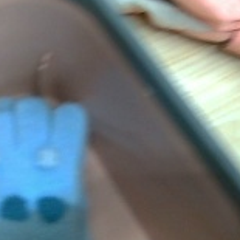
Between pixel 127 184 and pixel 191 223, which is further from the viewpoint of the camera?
pixel 127 184

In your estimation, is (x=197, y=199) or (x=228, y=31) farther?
(x=228, y=31)

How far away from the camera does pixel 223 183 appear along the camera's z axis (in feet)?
0.398

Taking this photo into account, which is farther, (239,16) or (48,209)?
(239,16)

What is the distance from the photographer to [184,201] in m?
0.145

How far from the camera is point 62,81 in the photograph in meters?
0.182

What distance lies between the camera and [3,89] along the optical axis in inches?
7.18

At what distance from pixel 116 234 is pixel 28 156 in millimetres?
66

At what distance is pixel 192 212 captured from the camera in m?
0.144

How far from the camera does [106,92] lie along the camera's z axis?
162 mm

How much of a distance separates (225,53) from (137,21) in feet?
0.235

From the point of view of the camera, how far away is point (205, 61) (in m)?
0.259

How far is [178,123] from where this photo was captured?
0.424 ft

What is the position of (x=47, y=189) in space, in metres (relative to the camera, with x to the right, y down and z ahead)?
(-0.036, 0.035, 0.162)

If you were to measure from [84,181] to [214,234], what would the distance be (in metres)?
0.081

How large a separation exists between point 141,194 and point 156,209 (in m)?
0.011

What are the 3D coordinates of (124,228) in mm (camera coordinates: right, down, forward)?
(2, 61, 185)
